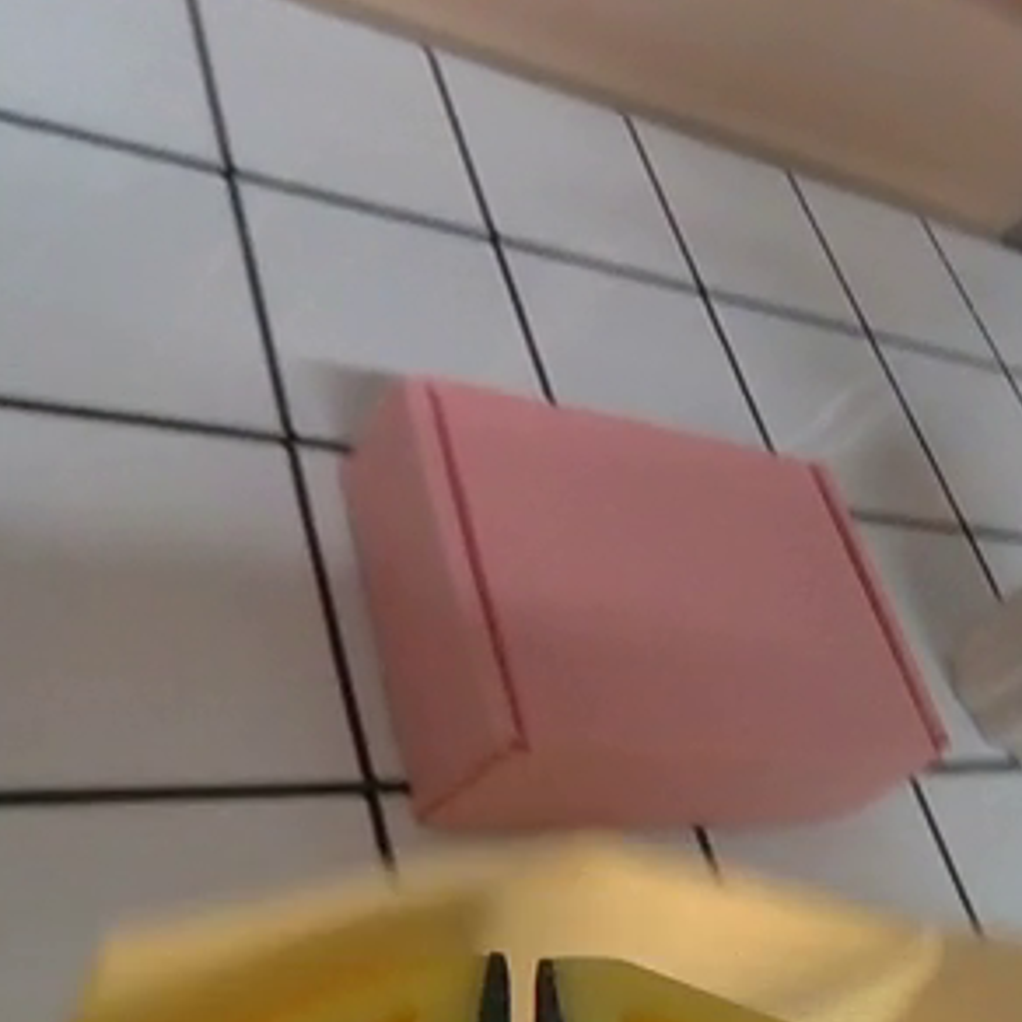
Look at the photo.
Please check if the pink box's width goes beyond 17 centimeters.
no

What's the camera's distance to the pink box? Use a full sentence.
The depth of the pink box is 34.3 centimeters.

